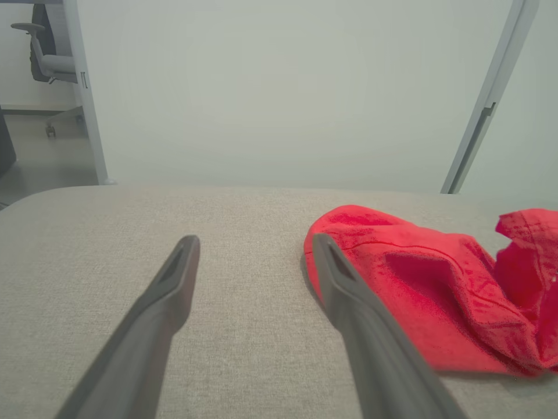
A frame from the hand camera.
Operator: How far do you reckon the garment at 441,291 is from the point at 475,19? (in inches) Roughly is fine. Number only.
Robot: 30
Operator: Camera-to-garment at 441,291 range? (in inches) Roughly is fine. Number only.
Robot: 8
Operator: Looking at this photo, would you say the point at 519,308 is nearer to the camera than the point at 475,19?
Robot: Yes.
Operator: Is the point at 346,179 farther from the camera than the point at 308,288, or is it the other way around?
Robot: point at 346,179
